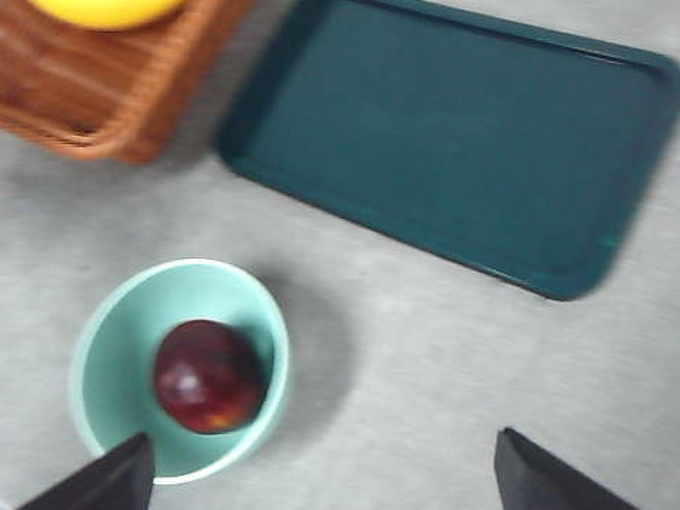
(1) To keep the apple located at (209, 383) in view, which half of the photo should you cover, the right or left?
Solution: right
(2) Would lifting the apple straight up in the picture leave it on the left side of the image?
Solution: yes
(3) If a gripper can open just wide enough to grasp the dark tray located at (492, 142), can it open wide enough to grasp the apple?
Solution: yes
(4) Would the dark tray located at (492, 142) slide through a gap that the apple only barely fits through?
Solution: no
